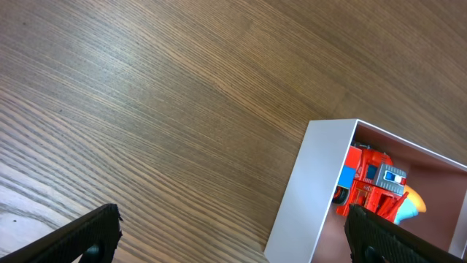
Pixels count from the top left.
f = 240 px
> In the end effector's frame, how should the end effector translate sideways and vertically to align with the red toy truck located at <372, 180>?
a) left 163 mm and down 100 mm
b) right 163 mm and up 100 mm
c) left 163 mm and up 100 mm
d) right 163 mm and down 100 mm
d) right 163 mm and down 100 mm
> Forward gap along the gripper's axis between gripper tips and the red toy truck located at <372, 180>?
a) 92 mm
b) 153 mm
b) 153 mm
